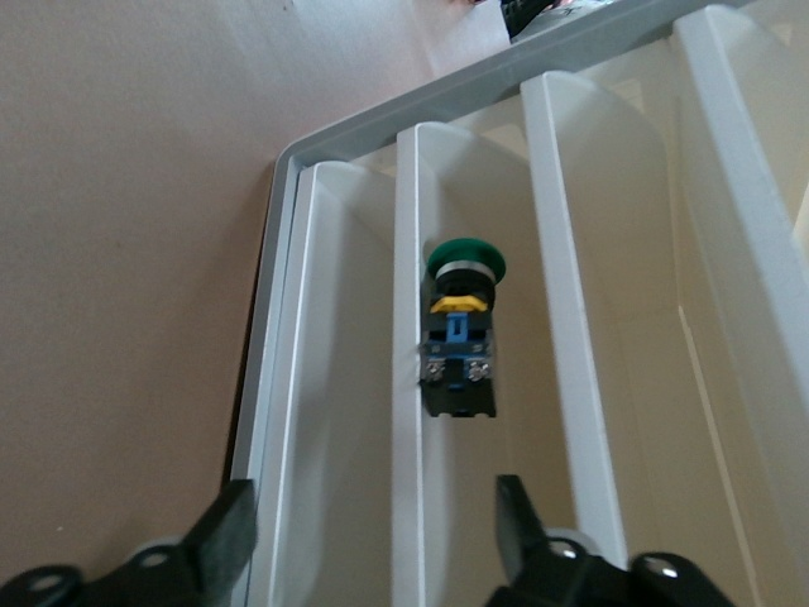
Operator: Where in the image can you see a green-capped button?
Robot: (463, 329)
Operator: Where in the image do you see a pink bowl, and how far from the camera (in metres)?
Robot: No pink bowl visible.
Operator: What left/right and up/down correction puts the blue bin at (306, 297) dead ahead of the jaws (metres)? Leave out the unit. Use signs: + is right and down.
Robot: Not visible.
